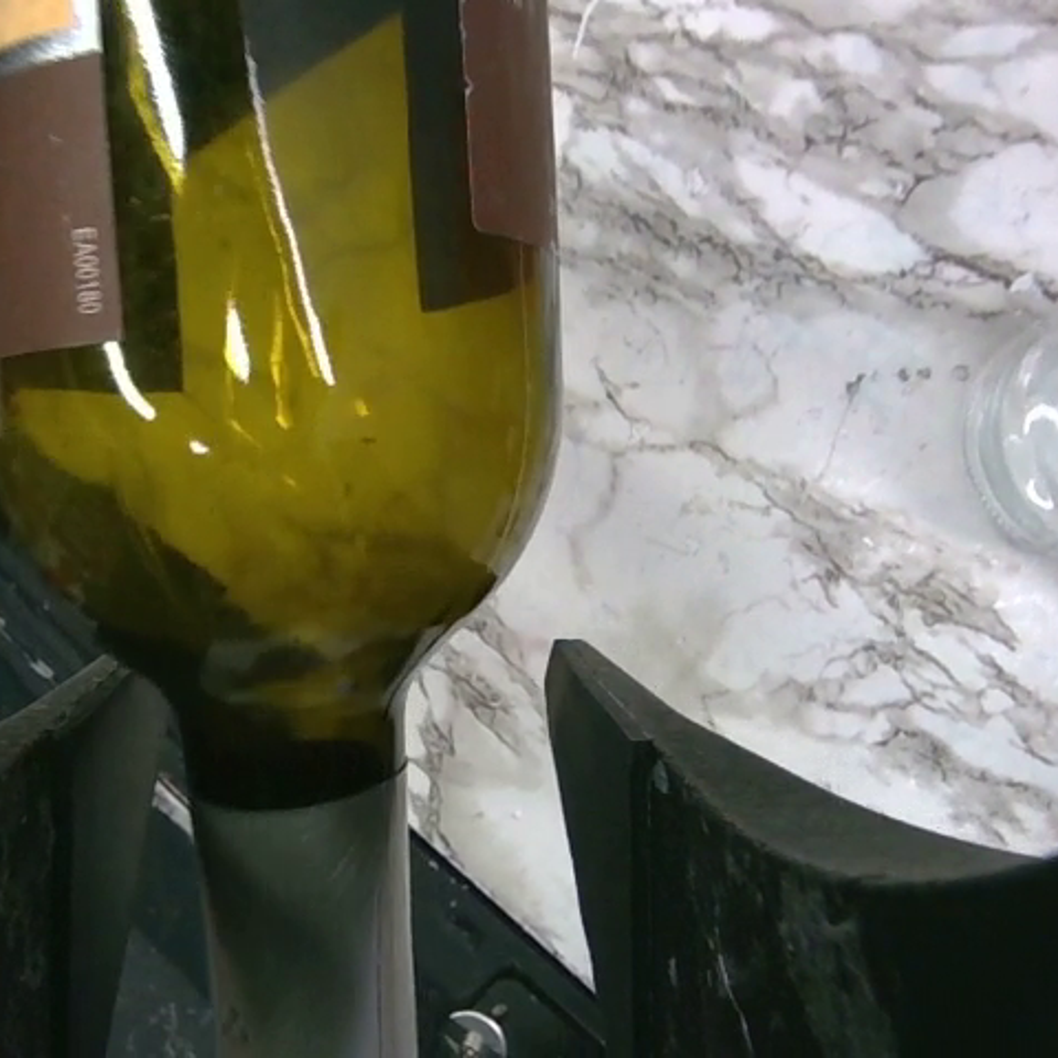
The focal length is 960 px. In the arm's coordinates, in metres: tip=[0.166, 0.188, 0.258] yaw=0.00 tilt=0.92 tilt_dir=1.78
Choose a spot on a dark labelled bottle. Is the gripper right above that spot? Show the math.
Dark labelled bottle: at (250, 197)
Going straight down, the gripper lands at: (361, 656)
Gap right in the image ≈ 0.009 m (measured in the arm's xy plane; from this camera angle, the point appears left of the landing spot)
Gap up in the image ≈ 0.049 m
Image right, in the arm's axes = (cos(yaw), sin(yaw)) = (cos(0.00), sin(0.00)) = (1.000, 0.000)
Image up, in the arm's axes = (-sin(yaw), cos(yaw)) = (0.000, 1.000)
Move = gap right × image right + gap up × image up = 0.009 × (1.000, 0.000) + 0.049 × (0.000, 1.000) = (0.009, 0.049) m
Goal = tip + move = (0.166, 0.188) + (0.009, 0.049) = (0.175, 0.237) m
Distance to move = √(0.009² + 0.049²) = 0.050 m
Lined up (within 0.02 m)? 0.050 ≥ 0.02, so no
